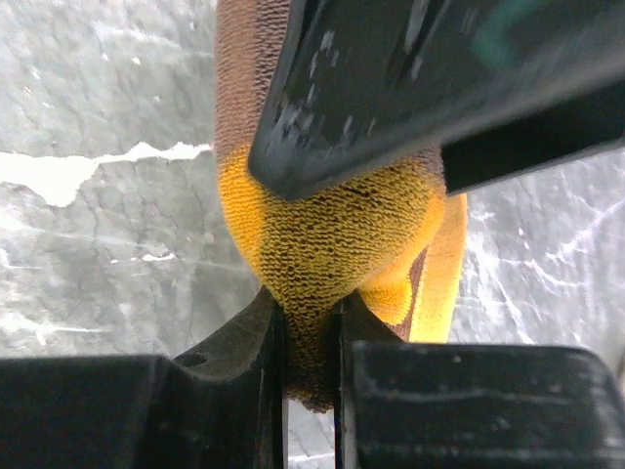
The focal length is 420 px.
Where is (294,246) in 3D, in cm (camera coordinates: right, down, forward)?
(-0.5, 0.3, 10.8)

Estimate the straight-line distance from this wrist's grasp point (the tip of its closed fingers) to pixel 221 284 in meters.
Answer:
0.039

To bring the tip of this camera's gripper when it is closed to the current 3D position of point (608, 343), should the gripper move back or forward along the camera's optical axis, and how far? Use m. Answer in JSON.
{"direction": "forward", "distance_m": 0.160}

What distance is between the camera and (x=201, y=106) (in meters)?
0.158

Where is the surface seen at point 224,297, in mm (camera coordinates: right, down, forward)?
(-34, 24, 164)

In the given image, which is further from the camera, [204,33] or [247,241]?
[204,33]

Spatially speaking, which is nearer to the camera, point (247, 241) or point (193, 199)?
point (247, 241)

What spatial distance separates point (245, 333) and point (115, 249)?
0.077m

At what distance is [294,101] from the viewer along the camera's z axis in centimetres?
8.2

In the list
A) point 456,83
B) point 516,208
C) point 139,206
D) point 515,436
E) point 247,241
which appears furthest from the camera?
point 516,208

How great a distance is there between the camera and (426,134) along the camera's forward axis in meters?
0.065

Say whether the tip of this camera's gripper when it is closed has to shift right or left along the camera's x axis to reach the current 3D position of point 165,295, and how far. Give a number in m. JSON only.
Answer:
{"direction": "left", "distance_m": 0.054}

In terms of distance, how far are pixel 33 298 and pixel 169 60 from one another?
0.091 metres

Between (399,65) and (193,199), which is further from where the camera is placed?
(193,199)

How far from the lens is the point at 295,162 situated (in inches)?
3.28

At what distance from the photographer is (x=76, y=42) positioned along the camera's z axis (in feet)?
0.452

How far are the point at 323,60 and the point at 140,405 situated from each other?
0.063m

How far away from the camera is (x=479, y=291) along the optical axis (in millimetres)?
236

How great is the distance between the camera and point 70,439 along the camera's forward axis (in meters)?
0.031

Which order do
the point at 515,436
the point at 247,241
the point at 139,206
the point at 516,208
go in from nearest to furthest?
the point at 515,436, the point at 247,241, the point at 139,206, the point at 516,208

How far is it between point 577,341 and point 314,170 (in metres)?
0.293

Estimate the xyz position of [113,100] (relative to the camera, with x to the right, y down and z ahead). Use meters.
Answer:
(-0.066, -0.045, 0.144)

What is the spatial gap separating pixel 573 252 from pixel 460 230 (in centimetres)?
18.2

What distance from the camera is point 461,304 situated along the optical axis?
229 mm

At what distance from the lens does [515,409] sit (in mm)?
30

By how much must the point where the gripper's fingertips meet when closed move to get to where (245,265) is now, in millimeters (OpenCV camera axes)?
(-28, -6, 18)

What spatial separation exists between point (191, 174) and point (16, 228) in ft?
0.184
